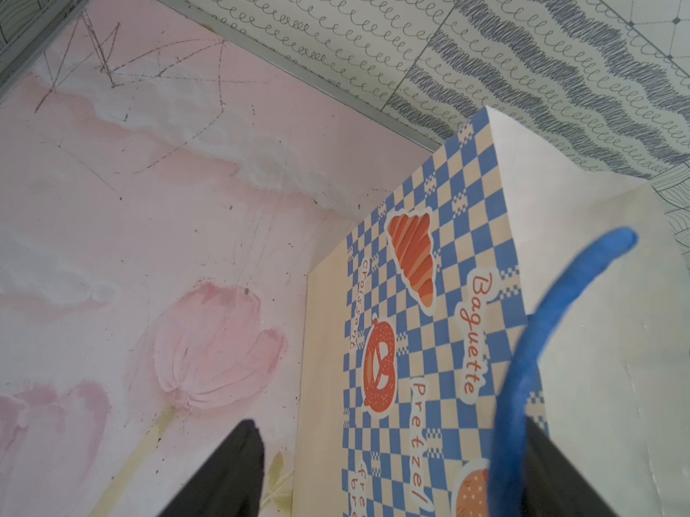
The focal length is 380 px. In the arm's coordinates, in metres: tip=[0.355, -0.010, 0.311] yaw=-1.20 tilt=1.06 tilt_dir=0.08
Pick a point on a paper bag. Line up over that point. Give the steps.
Paper bag: pixel (431, 285)
Where the gripper would land: (229, 453)
Error right in the picture: about 0.067 m
Error up in the picture: about 0.075 m
Picture right, in the arm's axes = (cos(yaw), sin(yaw)) = (cos(-1.20), sin(-1.20)) = (0.362, -0.932)
Picture up, in the arm's axes = (-sin(yaw), cos(yaw)) = (0.932, 0.362)
Move = error right * picture right + error up * picture up = 0.067 * (0.362, -0.932) + 0.075 * (0.932, 0.362) = (0.094, -0.035) m
Target = tip + move = (0.355, -0.010) + (0.094, -0.035) = (0.449, -0.045) m
Length of the move = sqrt(0.094^2 + (-0.035)^2) = 0.100 m
Lined up before the move (within 0.02 m)? 0.100 >= 0.02, so no
